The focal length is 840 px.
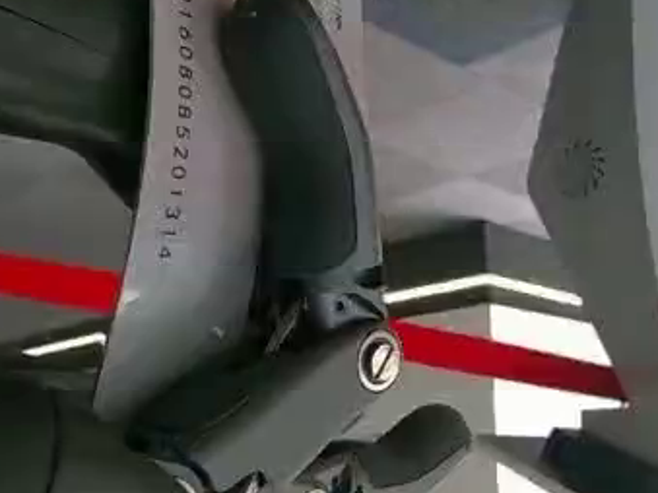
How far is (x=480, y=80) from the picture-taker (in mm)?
2242

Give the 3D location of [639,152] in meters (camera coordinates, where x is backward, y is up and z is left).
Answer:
(-1.231, 0.139, -0.457)

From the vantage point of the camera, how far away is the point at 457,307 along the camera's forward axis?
3.40m

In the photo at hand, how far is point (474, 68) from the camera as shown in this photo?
217.7 centimetres

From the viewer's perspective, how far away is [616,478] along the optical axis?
109.0 cm

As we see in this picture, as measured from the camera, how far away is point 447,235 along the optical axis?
11.519 ft

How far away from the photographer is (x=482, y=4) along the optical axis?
187.7 cm

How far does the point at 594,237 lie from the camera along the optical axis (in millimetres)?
1262

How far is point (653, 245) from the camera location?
46.56 inches

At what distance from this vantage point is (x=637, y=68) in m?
1.27
